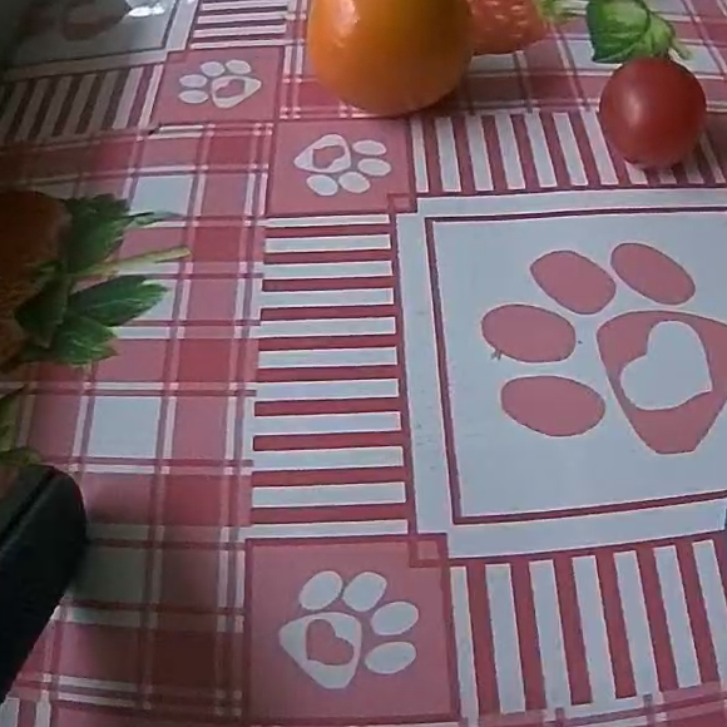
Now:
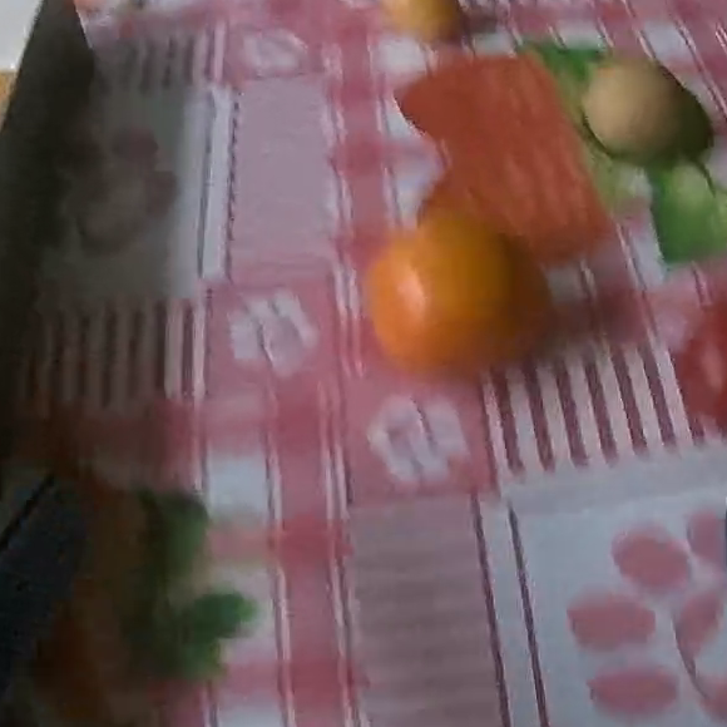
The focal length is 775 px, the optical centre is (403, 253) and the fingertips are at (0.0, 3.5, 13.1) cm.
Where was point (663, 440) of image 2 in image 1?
[589, 183]
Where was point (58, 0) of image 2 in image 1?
out of view
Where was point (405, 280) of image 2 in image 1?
out of view
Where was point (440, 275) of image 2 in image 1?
out of view
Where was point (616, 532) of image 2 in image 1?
[536, 249]
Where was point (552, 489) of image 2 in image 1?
[471, 208]
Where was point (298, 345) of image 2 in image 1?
[242, 93]
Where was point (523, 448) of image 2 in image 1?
[445, 174]
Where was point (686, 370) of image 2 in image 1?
[608, 111]
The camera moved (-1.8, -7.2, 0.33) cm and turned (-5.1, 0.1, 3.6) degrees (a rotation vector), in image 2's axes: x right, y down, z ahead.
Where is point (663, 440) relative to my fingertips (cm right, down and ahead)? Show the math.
Match in image 1: (589, 183)
Lens distortion: large, but it has little effect on this depth
Without the rotation = (589, 183) rotated by (5.1, -0.1, -3.6) degrees = (583, 101)
Shift in y = 101 − 440 = -339 px
Pixels from centre = 101 − 253 = -152 px
Depth = (focal length × move down − pixels from centre × move ahead) / shift = (775 × (-7.2) − (-152) × 0.33) / (-339) = (-5580 − (-50.16)) / (-339) = -5529.84 / (-339) = 16.3 cm
Right of the camera ≈ 5.8 cm
Down from the camera ≈ 4.2 cm
From the fingertips = (right, down, depth) − fingertips = (5.8, 4.2, 16.3) − (0.0, 3.5, 13.1) = (5.8, 0.7, 3.2) cm
Between the fingers? no
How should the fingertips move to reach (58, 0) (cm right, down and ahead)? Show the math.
Match in image 1: out of view, so can't triangulate
Estimated depth ≈ 20.5 cm
Right of the camera ≈ -10.3 cm
Down from the camera ≈ -7.5 cm
From the fingertips = (right, down, depth) − fingertips = (-10.3, -7.5, 20.5) − (0.0, 3.5, 13.1) = (-10.3, -11.0, 7.4) cm
Between the fingers? no
